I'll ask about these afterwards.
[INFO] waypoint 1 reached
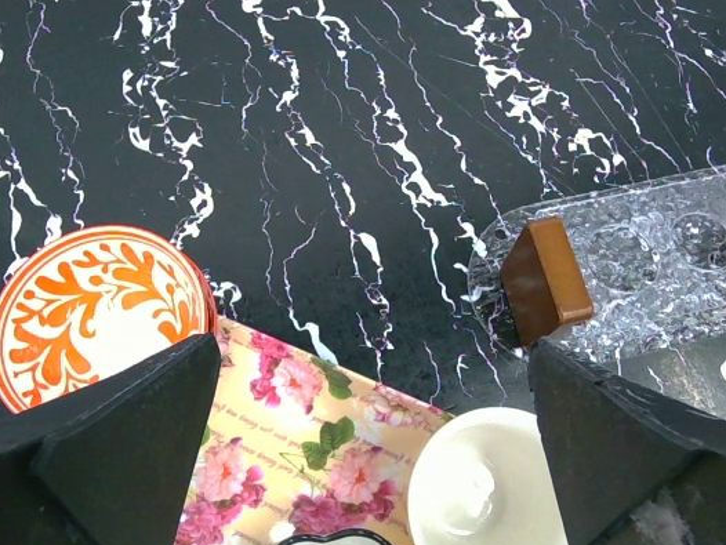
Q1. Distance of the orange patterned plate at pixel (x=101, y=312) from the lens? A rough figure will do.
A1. The camera sees the orange patterned plate at pixel (x=101, y=312) at a depth of 329 millimeters.

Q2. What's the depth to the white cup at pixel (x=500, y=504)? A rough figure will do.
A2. From the look of it, the white cup at pixel (x=500, y=504) is 271 millimeters from the camera.

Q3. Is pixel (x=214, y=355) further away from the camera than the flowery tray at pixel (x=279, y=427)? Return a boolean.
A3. false

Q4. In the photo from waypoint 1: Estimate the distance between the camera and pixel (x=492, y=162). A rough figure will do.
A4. The range from the camera to pixel (x=492, y=162) is 395 millimeters.

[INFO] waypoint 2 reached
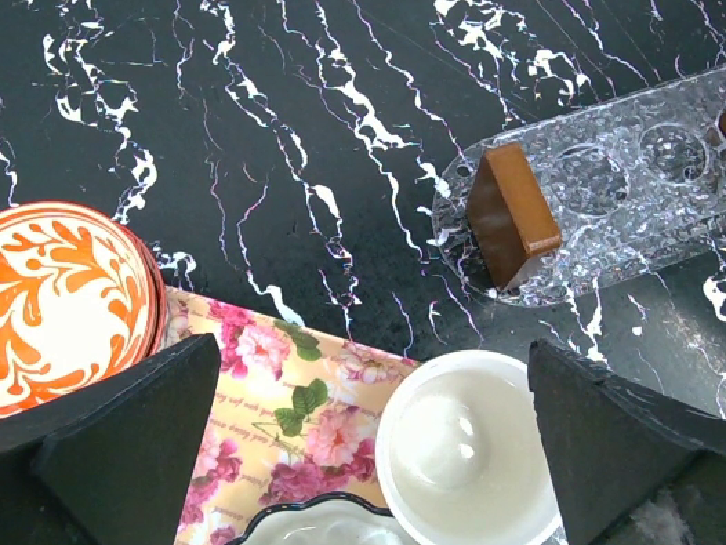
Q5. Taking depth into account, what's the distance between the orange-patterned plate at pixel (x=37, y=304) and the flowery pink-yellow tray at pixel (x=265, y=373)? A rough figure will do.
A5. The distance separating the orange-patterned plate at pixel (x=37, y=304) and the flowery pink-yellow tray at pixel (x=265, y=373) is roughly 134 millimeters.

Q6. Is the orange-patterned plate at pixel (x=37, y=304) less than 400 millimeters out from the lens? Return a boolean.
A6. true

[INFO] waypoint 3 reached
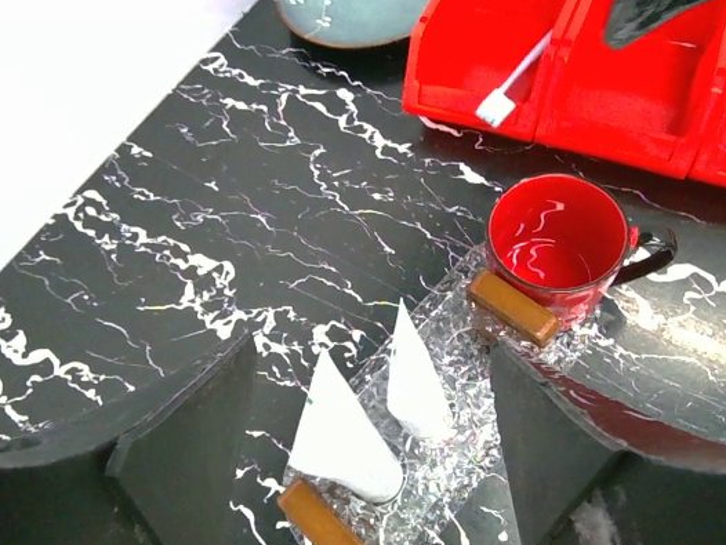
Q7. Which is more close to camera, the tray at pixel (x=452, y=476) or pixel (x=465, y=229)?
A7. Comparing how far the tray at pixel (x=452, y=476) and pixel (x=465, y=229) are from the camera, the nearer is the tray at pixel (x=452, y=476).

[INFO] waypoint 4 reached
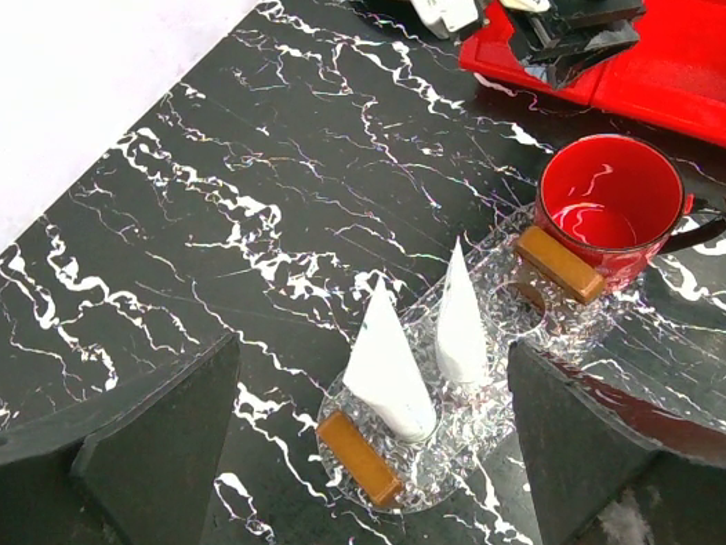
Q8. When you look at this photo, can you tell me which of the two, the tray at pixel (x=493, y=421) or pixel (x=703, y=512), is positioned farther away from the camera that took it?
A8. Of the two, the tray at pixel (x=493, y=421) and pixel (x=703, y=512), the farther is the tray at pixel (x=493, y=421).

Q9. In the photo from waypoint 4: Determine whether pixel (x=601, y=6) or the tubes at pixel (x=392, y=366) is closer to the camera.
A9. When pixel (x=601, y=6) and the tubes at pixel (x=392, y=366) are compared by distance to the camera, the closer is the tubes at pixel (x=392, y=366).

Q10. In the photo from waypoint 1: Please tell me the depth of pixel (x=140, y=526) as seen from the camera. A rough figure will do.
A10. The scene depth at pixel (x=140, y=526) is 102 millimeters.

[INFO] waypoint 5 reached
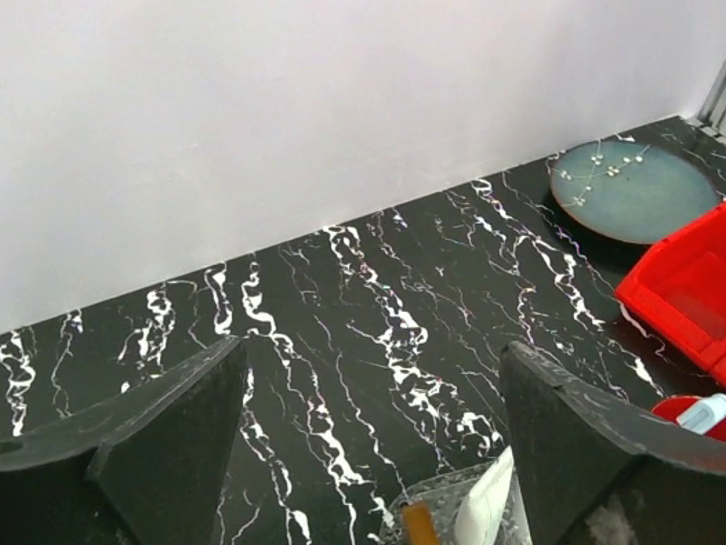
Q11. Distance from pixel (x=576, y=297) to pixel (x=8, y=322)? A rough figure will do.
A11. The actual distance between pixel (x=8, y=322) and pixel (x=576, y=297) is close to 652 millimeters.

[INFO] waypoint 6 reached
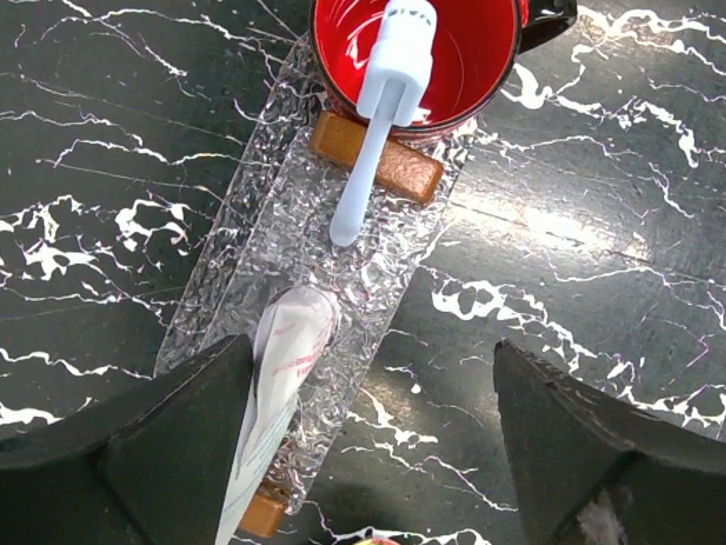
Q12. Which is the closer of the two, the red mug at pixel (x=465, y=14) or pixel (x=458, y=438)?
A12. Of the red mug at pixel (x=465, y=14) and pixel (x=458, y=438), the shallower in depth is the red mug at pixel (x=465, y=14).

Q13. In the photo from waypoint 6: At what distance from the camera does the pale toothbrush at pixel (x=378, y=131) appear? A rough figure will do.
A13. From the look of it, the pale toothbrush at pixel (x=378, y=131) is 158 millimeters from the camera.

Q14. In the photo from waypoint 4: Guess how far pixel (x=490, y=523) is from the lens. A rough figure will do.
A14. Looking through the camera, pixel (x=490, y=523) is about 352 millimeters away.

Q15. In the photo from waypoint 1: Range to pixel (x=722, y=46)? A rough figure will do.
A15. Relative to the camera, pixel (x=722, y=46) sits at a depth of 424 millimeters.

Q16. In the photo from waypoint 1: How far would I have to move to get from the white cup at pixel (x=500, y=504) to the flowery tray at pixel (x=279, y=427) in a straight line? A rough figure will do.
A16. The white cup at pixel (x=500, y=504) and the flowery tray at pixel (x=279, y=427) are 138 millimeters apart.

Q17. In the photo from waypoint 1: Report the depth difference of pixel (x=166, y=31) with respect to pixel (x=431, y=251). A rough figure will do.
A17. The front-to-back separation from pixel (x=431, y=251) back to pixel (x=166, y=31) is 70 millimeters.

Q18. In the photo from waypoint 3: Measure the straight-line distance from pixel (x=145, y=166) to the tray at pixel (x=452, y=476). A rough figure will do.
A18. A string stretched from pixel (x=145, y=166) to the tray at pixel (x=452, y=476) would measure 431 millimeters.

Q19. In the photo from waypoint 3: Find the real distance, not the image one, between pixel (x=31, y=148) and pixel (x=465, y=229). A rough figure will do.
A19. The actual distance between pixel (x=31, y=148) and pixel (x=465, y=229) is close to 405 millimeters.

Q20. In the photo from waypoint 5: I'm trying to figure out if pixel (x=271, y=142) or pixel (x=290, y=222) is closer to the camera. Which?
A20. Of pixel (x=271, y=142) and pixel (x=290, y=222), the shallower in depth is pixel (x=271, y=142).

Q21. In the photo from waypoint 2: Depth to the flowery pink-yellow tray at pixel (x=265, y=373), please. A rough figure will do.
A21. From where the picture was taken, the flowery pink-yellow tray at pixel (x=265, y=373) is about 322 millimeters away.

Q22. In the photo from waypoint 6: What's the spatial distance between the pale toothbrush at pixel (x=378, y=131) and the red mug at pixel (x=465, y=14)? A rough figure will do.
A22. The pale toothbrush at pixel (x=378, y=131) and the red mug at pixel (x=465, y=14) sit about 146 millimeters from each other.

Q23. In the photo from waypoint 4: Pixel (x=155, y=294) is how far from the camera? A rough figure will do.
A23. Along the camera's viewing axis, pixel (x=155, y=294) is 477 millimeters out.

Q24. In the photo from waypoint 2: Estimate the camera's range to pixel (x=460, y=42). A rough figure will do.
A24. From the lens, pixel (x=460, y=42) is about 382 millimeters away.

